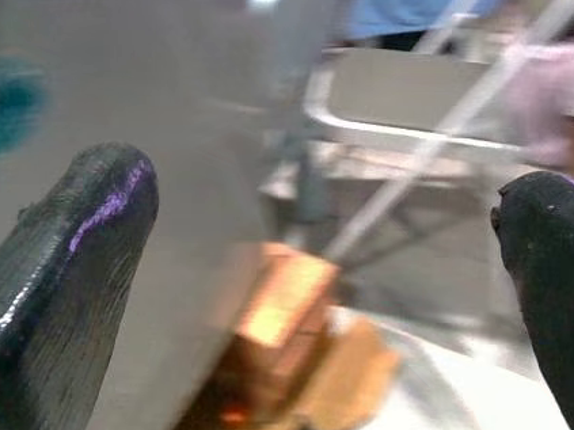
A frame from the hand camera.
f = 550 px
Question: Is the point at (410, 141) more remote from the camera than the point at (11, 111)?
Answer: yes

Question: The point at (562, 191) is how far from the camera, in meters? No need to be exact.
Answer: 0.09 m

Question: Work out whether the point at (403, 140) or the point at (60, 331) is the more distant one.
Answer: the point at (403, 140)

